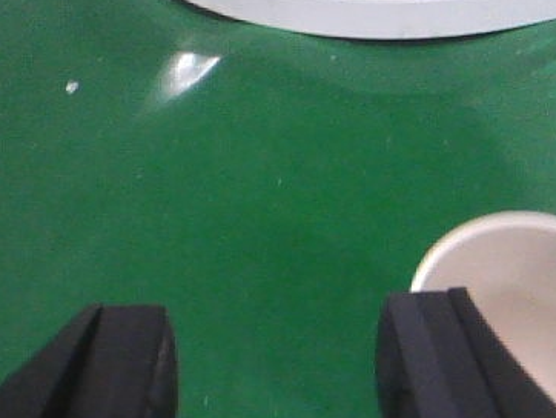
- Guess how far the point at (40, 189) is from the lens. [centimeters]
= 44.9
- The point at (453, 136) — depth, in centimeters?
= 42.5
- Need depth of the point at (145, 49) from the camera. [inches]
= 20.1
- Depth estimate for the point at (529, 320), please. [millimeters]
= 291
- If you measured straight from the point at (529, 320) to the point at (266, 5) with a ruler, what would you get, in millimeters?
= 271
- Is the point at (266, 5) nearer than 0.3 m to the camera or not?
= no
